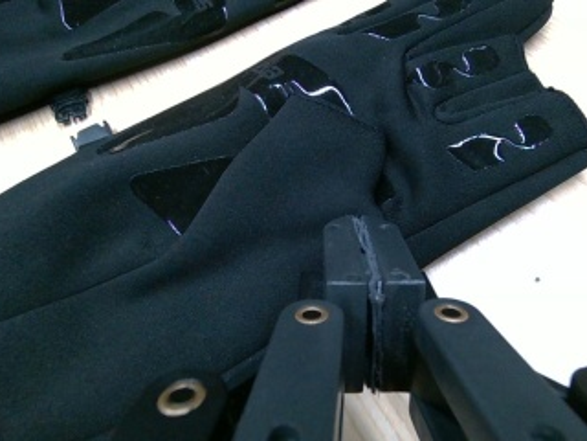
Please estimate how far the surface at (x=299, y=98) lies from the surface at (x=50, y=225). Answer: about 9.5 cm
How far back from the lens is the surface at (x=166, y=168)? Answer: about 14.3 cm
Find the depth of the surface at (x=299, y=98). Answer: about 15.6 cm
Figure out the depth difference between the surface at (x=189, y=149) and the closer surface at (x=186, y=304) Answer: about 3.8 cm
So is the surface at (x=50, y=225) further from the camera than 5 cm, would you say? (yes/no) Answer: yes
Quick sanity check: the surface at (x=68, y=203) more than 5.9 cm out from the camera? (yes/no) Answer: yes
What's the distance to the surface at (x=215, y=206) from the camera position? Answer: about 12.6 cm
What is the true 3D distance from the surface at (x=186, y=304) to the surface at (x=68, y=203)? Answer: about 5.2 cm
